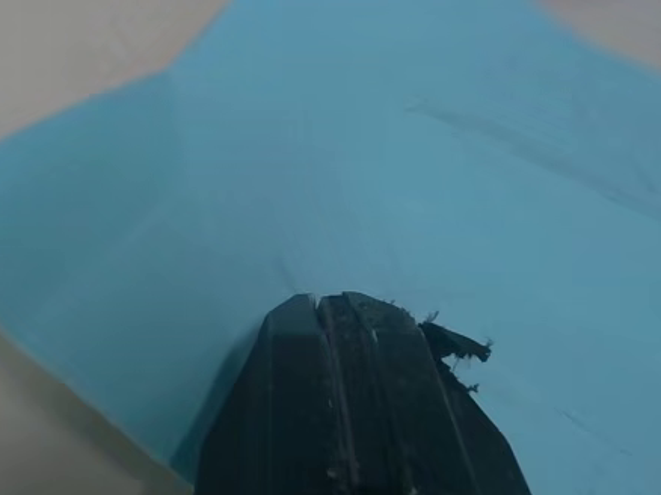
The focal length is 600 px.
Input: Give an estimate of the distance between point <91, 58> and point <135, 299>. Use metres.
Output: roughly 0.053 m
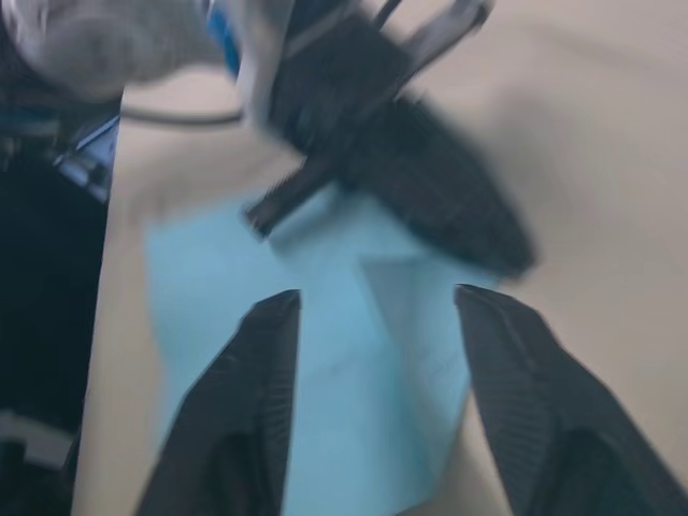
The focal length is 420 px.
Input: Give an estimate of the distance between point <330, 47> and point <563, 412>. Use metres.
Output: roughly 0.136 m
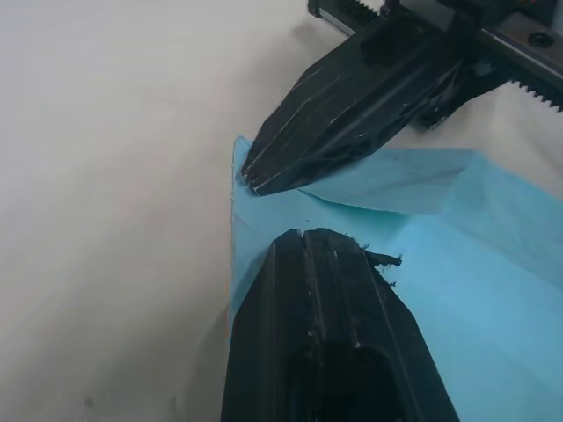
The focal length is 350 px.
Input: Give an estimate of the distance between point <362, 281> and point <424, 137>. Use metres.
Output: roughly 0.103 m
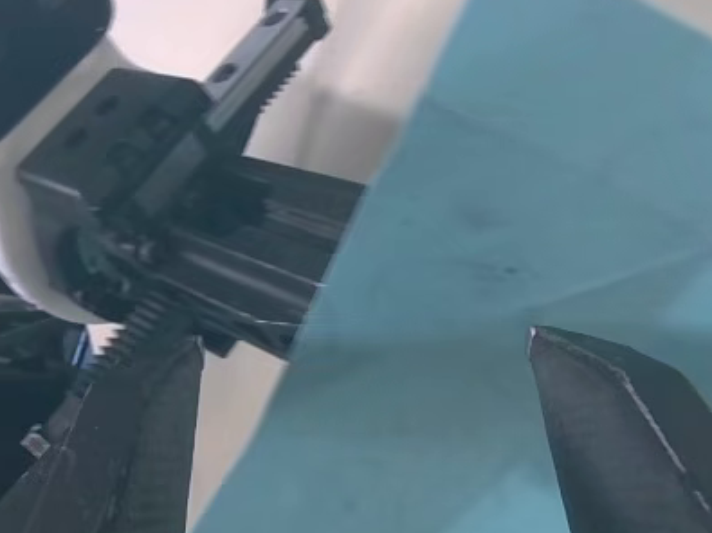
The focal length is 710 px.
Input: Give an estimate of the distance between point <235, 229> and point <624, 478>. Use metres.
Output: roughly 0.078 m
